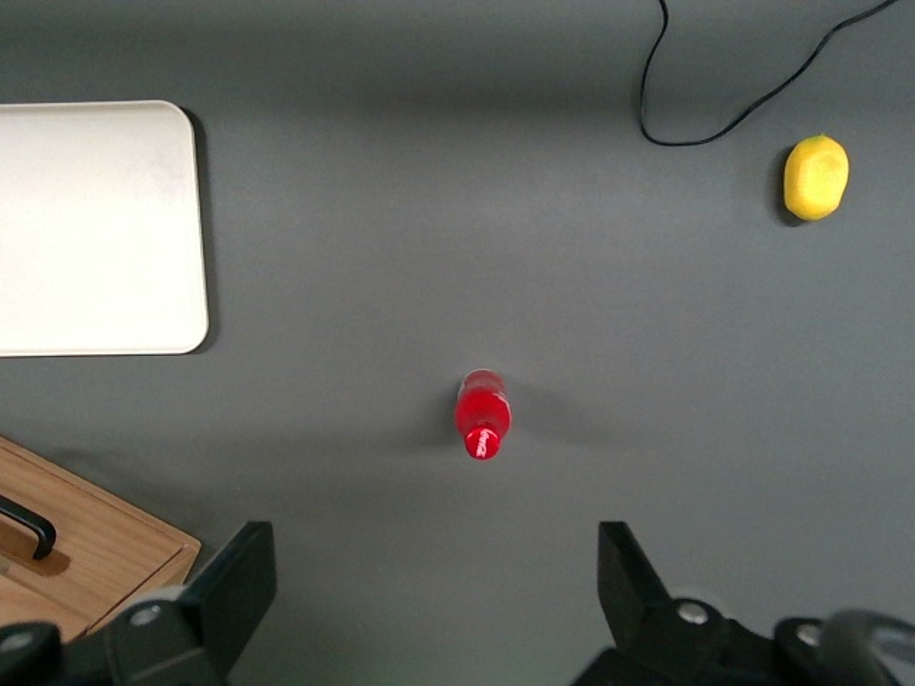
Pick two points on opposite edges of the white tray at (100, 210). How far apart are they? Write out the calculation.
Physical size ~ 27.0 cm
Edge pixels: (100, 104), (103, 354)
Size in the image = sqrt((103 - 100)**2 + (354 - 104)**2) = 250 px
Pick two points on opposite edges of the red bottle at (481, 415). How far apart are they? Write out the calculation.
Physical size ~ 5.0 cm
Edge pixels: (455, 415), (511, 415)
Size in the image = 511 - 455 = 56 px
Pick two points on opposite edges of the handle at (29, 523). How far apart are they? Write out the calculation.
Physical size ~ 6.0 cm
Edge pixels: (12, 500), (50, 551)
Size in the image = sqrt((50 - 12)**2 + (551 - 500)**2) = 64 px
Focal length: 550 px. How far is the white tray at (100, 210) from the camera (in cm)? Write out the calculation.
Depth = focal length * physical size / size in the image = 550 * 27.0 / 250 = 59.4 cm
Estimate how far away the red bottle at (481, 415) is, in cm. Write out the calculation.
Depth = focal length * physical size / size in the image = 550 * 5.0 / 56 = 49.1 cm
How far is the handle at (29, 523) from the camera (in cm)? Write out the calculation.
Depth = focal length * physical size / size in the image = 550 * 6.0 / 64 = 51.6 cm
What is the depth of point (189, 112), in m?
0.579
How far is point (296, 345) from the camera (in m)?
0.611
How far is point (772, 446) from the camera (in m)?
0.616
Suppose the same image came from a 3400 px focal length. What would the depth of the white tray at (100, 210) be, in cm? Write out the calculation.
Depth = focal length * physical size / size in the image = 3400 * 27.0 / 250 = 367.2 cm
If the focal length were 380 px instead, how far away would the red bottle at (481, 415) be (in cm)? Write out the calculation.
Depth = focal length * physical size / size in the image = 380 * 5.0 / 56 = 33.9 cm
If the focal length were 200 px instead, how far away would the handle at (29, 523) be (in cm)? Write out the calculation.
Depth = focal length * physical size / size in the image = 200 * 6.0 / 64 = 18.8 cm
